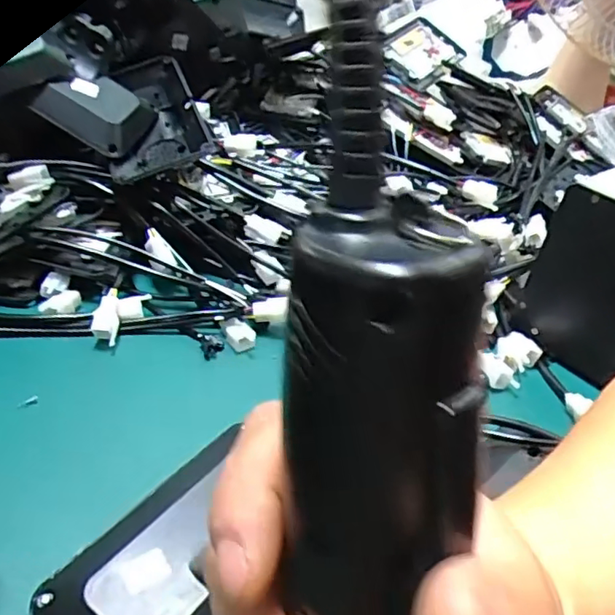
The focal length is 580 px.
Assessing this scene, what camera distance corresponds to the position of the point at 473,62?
817mm

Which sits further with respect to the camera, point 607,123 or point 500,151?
point 500,151

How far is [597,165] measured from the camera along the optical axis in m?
0.672

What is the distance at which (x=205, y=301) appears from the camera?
1.592 feet

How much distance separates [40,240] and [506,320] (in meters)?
0.405

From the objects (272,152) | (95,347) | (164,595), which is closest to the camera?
(164,595)

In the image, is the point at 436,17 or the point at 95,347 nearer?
the point at 95,347

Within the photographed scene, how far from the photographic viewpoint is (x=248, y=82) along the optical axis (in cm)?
70.5

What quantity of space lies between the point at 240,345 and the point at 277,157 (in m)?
0.248

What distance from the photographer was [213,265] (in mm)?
521

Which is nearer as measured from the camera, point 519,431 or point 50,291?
point 519,431

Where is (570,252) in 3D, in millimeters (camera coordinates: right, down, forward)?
(216, -45, 475)

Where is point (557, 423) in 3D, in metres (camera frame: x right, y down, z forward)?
(0.190, 0.088, 0.439)

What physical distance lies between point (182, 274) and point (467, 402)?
253mm

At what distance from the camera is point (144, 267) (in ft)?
1.569

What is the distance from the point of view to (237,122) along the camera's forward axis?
0.667m

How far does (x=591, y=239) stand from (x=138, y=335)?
0.370m

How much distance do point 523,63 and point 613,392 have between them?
0.813m

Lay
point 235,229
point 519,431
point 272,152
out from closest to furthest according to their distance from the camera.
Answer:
point 519,431, point 235,229, point 272,152

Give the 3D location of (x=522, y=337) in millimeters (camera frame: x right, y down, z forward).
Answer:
(180, 25, 484)

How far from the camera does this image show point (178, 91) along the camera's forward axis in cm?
57.0

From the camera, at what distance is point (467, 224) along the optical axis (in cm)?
54.4

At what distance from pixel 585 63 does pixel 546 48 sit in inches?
6.14
